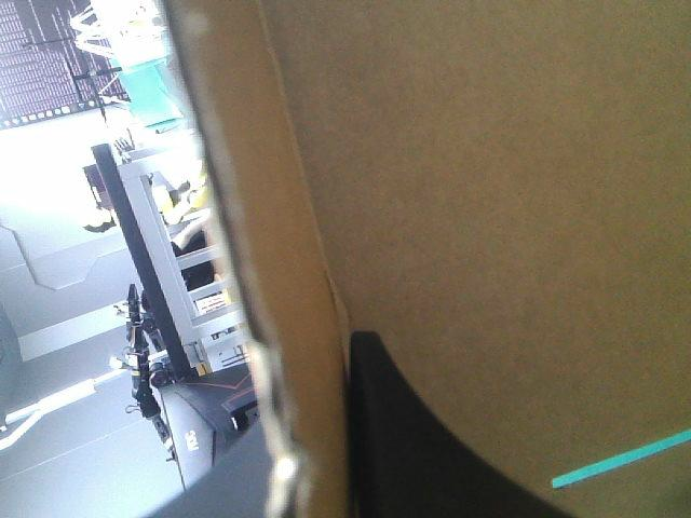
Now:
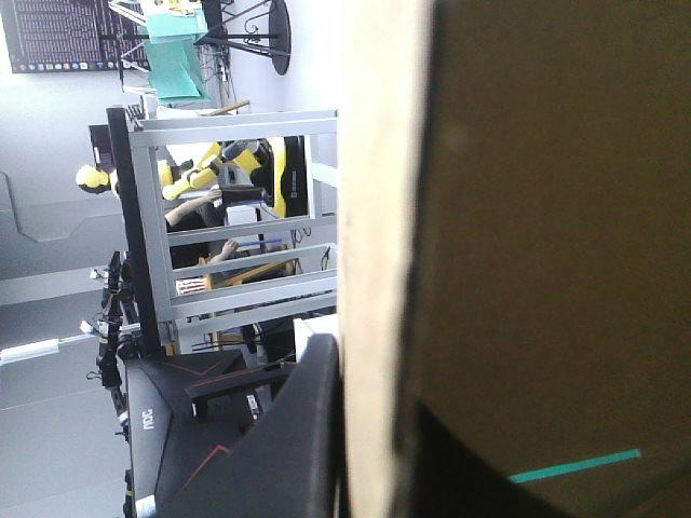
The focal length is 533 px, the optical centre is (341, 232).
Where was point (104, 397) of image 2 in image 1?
[149, 428]
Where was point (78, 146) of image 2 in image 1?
[75, 189]
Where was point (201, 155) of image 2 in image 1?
[196, 175]
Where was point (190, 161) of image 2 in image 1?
[187, 182]
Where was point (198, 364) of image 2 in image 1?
[230, 378]
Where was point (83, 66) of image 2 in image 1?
[65, 110]
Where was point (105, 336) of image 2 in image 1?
[135, 368]
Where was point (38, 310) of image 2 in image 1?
[69, 356]
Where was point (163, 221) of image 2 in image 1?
[169, 246]
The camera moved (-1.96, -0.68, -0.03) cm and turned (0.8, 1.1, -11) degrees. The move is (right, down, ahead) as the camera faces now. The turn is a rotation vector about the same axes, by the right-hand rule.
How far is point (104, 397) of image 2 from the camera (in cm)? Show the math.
In image 1: (149, 428)
Lens distortion: small
Corrected for the turn = (149, 428) rotated by (-0.8, -1.1, 11) degrees = (101, 396)
Shift in x = 101 - 104 = -3 px, too small to triangulate
Estimated depth ≈ 411.0 cm
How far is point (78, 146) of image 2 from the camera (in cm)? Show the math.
In image 1: (75, 189)
Lens distortion: small
Corrected for the turn = (75, 189) rotated by (-0.8, -1.1, 11) degrees = (75, 145)
Shift in x = 75 - 78 = -3 px, too small to triangulate
Estimated depth ≈ 503.3 cm
